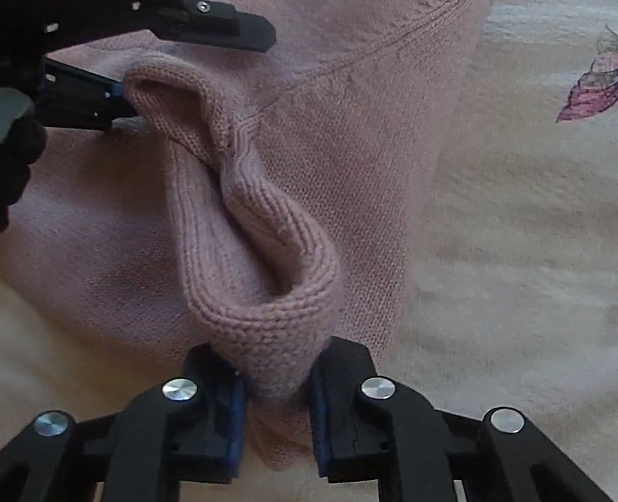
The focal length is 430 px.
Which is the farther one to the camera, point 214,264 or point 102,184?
point 102,184

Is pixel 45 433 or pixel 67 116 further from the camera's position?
pixel 67 116

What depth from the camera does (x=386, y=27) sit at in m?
0.16

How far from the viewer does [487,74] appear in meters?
0.20

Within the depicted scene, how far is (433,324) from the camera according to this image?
16.8 cm

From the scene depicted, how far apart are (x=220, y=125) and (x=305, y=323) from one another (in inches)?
3.23

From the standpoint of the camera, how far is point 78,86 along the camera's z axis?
0.608 feet

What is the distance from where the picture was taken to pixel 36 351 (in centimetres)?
19.8

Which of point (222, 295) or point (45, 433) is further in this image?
point (222, 295)

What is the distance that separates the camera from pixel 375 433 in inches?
3.12

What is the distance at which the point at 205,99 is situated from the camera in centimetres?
14.2

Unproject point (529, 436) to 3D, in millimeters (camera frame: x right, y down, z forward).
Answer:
(44, 38, 70)

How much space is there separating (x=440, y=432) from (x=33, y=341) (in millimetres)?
223

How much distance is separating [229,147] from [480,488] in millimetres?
125

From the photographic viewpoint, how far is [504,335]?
0.16 m

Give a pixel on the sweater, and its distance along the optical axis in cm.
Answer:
(345, 89), 15.8 cm

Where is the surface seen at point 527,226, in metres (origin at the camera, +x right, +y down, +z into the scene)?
(0.098, -0.009, 0.172)

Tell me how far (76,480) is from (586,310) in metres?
0.18
